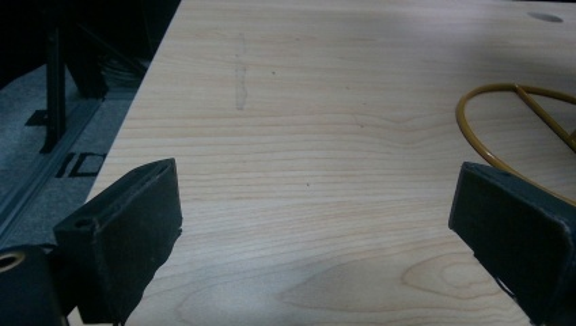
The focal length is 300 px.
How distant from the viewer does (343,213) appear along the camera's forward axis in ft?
0.532

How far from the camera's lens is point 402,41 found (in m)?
0.354

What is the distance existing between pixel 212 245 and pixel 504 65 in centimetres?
36.0

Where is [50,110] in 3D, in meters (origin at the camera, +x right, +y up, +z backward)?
(-0.860, 0.191, -1.059)

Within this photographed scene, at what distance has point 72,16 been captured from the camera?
109.0cm

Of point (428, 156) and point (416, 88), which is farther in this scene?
point (416, 88)

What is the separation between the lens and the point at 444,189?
0.593ft

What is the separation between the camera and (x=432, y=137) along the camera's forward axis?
0.716 ft

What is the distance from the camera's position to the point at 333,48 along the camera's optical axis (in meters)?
0.324

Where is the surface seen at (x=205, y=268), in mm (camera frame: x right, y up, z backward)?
(-38, -48, -135)

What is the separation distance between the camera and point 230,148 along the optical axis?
19.4 centimetres

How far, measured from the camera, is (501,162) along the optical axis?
0.201 metres

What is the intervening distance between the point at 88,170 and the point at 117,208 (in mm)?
1114

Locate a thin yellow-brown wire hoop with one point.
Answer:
(477, 136)

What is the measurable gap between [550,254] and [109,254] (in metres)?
0.094

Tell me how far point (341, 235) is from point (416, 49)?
278 mm

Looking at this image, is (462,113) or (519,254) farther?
(462,113)
